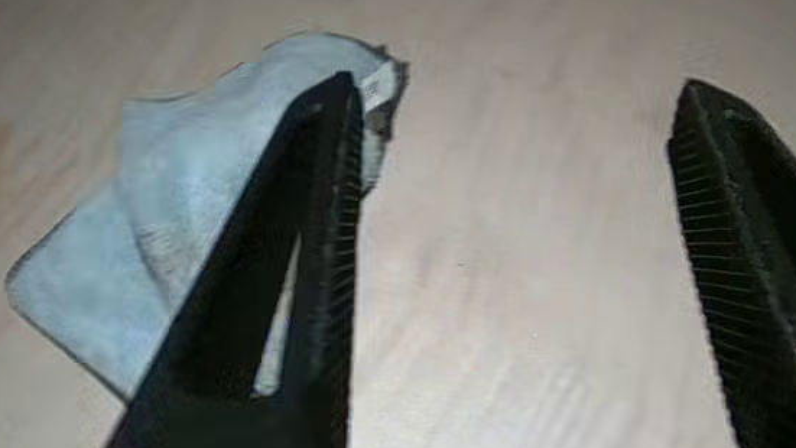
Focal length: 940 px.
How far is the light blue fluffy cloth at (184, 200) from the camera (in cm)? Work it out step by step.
Real size ≈ 19.1 cm
Endpoints: (38, 328), (364, 43)
Apparent size = √((364 - 38)² + (328 - 43)²) = 433 px
Distance = focal length · real size / apparent size = 940 · 19.1 / 433 = 41.5 cm
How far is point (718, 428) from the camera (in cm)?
38.7
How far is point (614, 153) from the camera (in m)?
0.446
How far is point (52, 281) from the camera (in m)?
0.404
